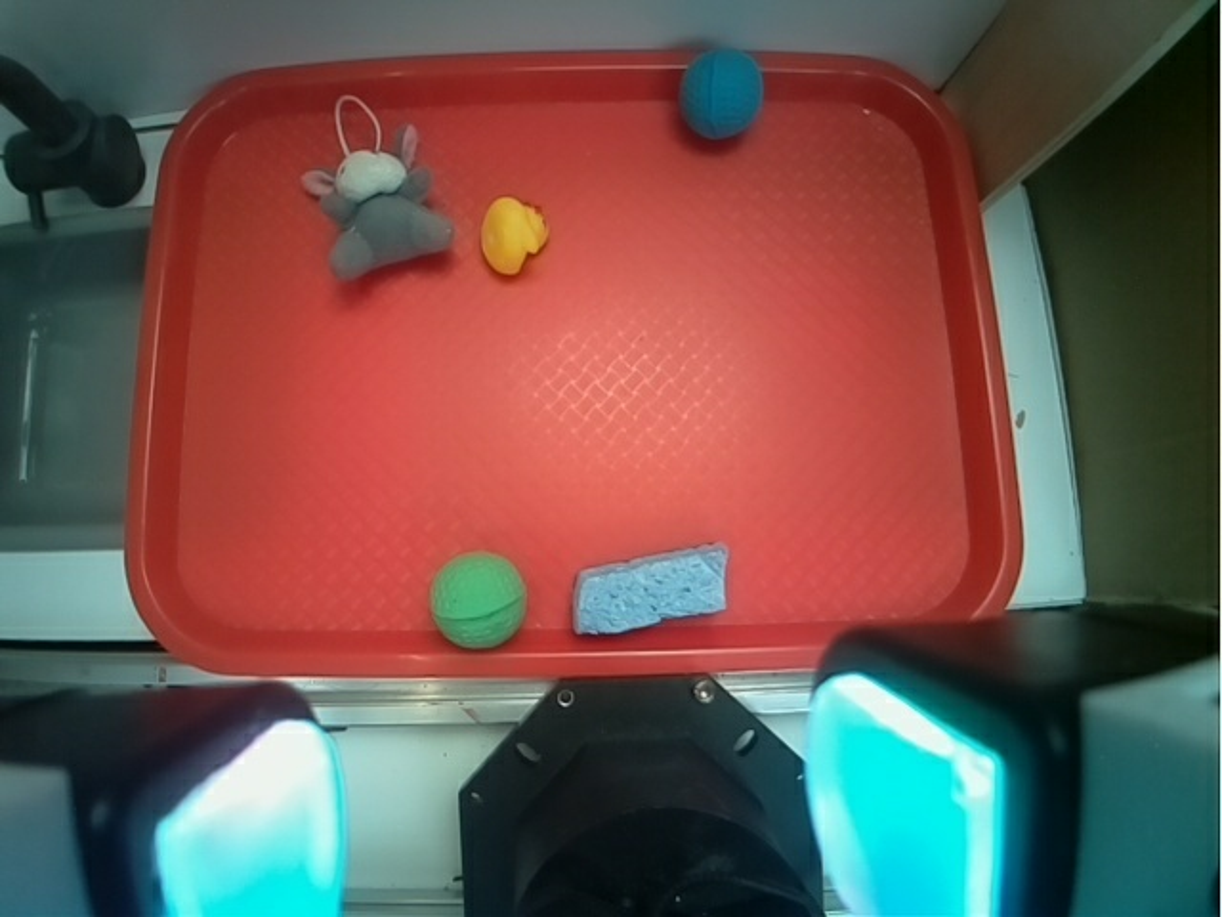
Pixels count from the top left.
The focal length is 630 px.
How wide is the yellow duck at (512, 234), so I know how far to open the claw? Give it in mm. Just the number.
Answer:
34
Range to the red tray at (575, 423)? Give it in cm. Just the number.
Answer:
30
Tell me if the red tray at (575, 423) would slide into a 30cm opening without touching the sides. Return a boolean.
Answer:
false
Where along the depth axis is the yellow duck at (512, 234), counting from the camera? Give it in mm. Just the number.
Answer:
288
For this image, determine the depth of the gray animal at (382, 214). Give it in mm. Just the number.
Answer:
274
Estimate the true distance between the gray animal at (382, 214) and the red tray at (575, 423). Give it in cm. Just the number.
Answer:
13
